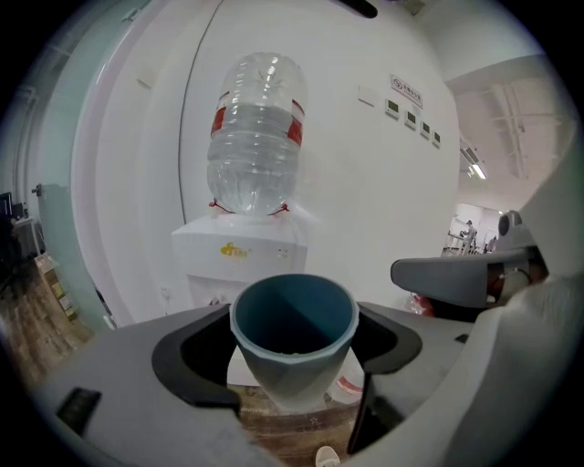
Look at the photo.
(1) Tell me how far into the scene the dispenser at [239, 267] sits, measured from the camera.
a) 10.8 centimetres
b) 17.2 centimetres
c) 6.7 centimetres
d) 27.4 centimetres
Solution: d
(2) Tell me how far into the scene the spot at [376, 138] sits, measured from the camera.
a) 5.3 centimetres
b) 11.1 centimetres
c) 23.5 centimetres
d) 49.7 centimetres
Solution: d
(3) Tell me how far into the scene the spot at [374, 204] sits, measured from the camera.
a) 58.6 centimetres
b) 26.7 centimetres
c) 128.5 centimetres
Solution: a
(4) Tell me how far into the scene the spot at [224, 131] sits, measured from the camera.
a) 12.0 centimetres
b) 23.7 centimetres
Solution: b
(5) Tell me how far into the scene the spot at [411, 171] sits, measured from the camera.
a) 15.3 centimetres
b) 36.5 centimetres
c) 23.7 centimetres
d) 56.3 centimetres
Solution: d
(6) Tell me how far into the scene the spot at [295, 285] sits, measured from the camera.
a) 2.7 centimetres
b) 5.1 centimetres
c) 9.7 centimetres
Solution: c
